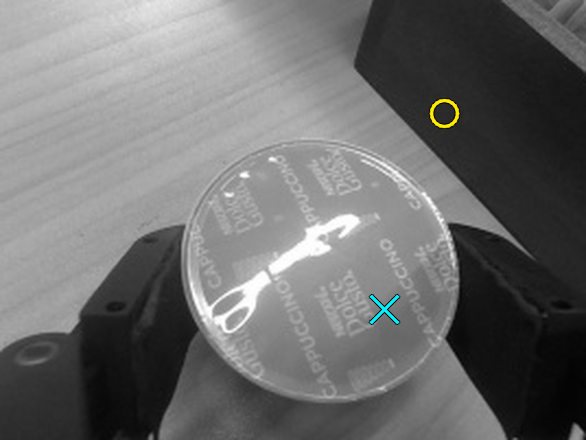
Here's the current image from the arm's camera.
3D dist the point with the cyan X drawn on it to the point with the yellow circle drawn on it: 0.080 metres.
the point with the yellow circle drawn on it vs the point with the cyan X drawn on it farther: The point with the yellow circle drawn on it.
